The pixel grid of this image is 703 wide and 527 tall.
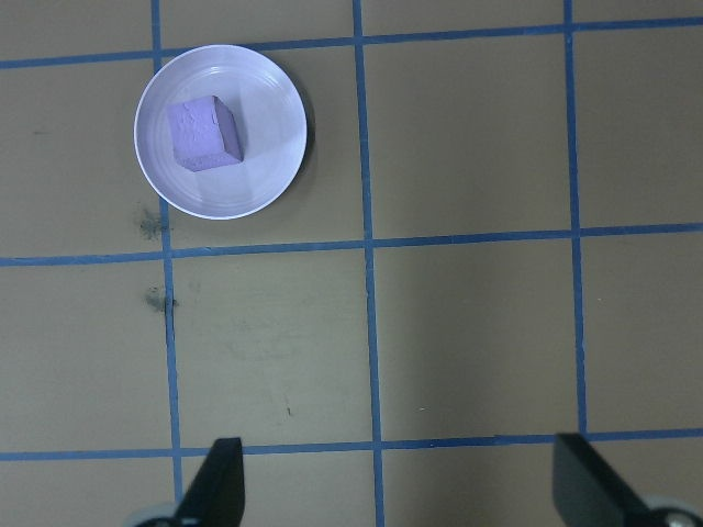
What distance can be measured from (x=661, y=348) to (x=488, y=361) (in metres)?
0.200

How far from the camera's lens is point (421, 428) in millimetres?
597

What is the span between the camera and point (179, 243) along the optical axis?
0.606 meters

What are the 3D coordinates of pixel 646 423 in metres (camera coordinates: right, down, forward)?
(0.335, 0.189, 0.587)

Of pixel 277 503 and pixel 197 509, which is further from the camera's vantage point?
pixel 277 503

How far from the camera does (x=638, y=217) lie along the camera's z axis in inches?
23.08

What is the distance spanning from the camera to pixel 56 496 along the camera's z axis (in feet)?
2.011

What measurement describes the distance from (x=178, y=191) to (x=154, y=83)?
0.125 m

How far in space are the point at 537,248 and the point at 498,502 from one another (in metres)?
0.301

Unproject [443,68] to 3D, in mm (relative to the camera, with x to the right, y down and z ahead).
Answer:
(100, -225, 594)

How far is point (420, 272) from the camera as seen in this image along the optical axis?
0.596 m

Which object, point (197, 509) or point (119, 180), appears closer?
point (197, 509)

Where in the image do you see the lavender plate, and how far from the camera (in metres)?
(268, 147), 0.597 metres

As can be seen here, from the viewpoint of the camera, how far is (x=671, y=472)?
58.6cm

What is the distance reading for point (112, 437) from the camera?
610mm

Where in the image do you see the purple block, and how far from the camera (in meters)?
(202, 134), 0.539 meters

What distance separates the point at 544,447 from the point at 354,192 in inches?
14.63

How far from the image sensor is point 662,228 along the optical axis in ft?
1.922
